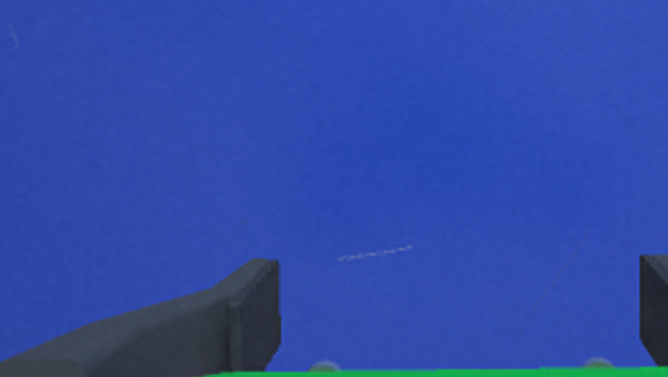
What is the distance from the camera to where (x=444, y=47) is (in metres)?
0.17

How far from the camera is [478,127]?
17.6 centimetres

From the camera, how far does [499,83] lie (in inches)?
6.82

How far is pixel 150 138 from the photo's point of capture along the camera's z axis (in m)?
0.19

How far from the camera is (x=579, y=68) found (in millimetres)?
169
